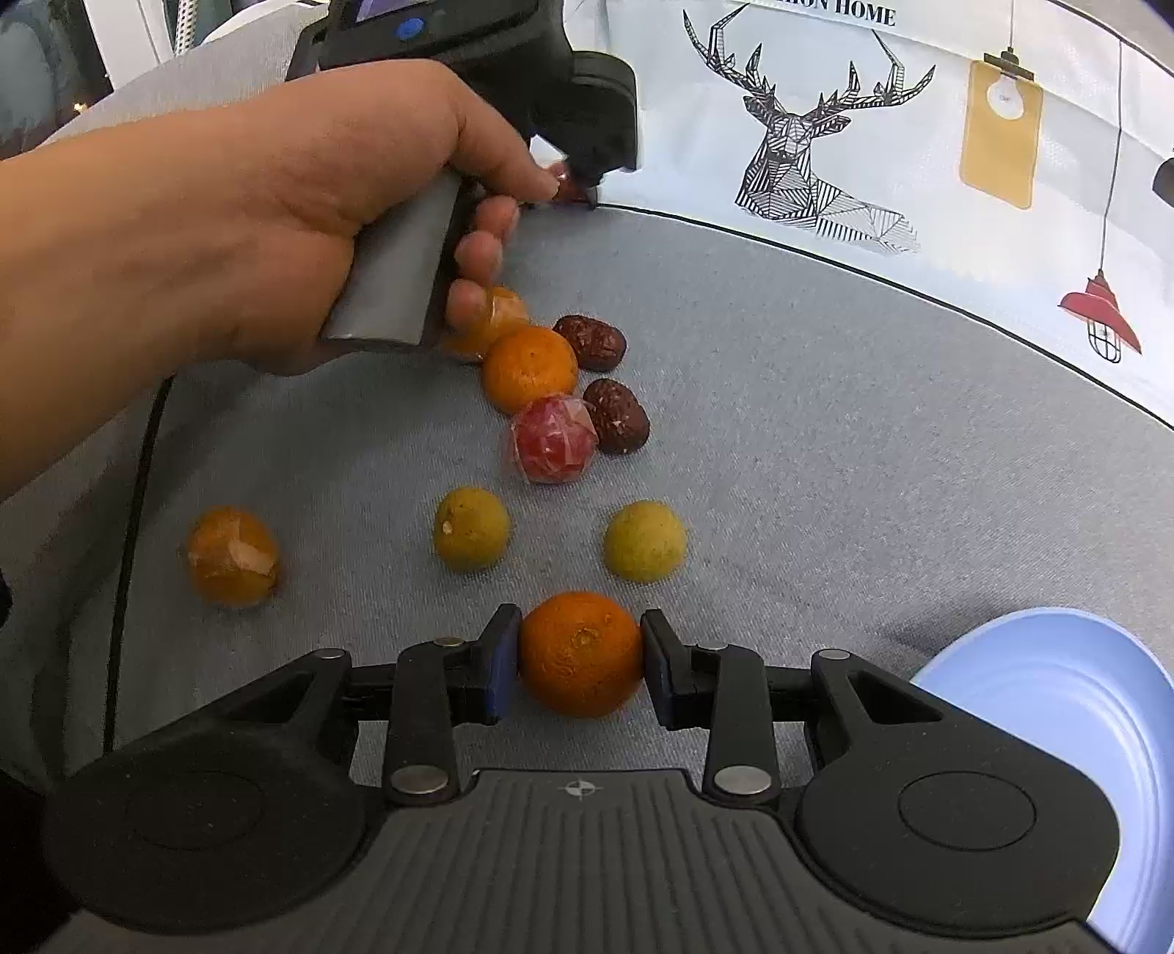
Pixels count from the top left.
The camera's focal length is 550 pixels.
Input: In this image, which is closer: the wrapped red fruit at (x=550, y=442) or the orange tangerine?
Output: The orange tangerine.
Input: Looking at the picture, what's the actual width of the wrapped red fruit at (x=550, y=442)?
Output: 3.0 cm.
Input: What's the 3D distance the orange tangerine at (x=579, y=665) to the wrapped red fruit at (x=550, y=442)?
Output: 9.1 cm.
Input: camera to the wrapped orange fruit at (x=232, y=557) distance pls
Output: 16.5 cm.
